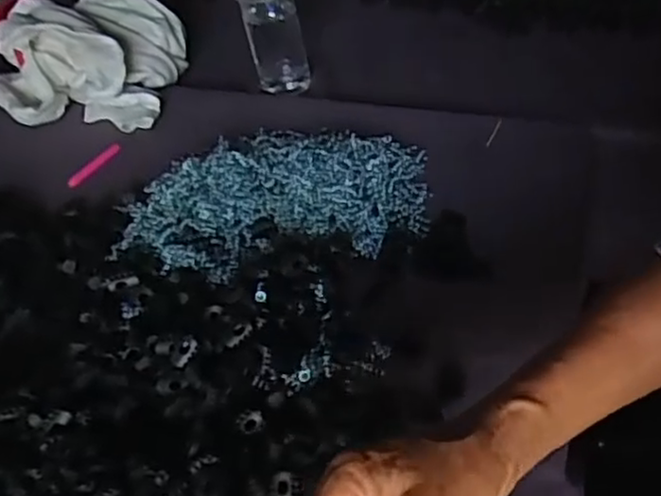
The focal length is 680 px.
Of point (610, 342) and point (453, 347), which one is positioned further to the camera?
point (453, 347)

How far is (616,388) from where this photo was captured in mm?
364

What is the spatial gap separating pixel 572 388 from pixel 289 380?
203mm

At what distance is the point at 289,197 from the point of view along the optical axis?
2.051 ft

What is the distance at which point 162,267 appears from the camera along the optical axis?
1.883ft

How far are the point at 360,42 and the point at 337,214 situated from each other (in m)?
0.383

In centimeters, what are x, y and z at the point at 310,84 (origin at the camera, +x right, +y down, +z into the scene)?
(-2.1, -20.3, 84.4)

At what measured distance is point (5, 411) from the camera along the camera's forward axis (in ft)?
1.622

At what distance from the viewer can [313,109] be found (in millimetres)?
750

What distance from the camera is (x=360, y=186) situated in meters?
0.624

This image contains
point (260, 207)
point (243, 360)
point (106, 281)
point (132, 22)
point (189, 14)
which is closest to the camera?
point (243, 360)

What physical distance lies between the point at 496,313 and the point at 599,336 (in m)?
0.170

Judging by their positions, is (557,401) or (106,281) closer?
(557,401)

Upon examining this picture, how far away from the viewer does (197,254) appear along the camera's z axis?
0.585 metres

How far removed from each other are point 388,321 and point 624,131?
0.331m

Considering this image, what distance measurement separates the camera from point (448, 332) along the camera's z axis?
0.517 meters

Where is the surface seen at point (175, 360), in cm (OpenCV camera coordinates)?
(-9.9, 7.4, 49.4)

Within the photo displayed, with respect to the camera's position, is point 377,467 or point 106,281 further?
point 106,281

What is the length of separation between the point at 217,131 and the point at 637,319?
1.718 ft

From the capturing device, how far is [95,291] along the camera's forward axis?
58.2 cm

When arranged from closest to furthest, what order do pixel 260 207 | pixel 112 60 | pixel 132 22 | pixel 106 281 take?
pixel 106 281 < pixel 260 207 < pixel 112 60 < pixel 132 22

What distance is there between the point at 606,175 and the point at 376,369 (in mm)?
330

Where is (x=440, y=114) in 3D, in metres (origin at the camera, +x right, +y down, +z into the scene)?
(0.118, -0.143, 0.710)
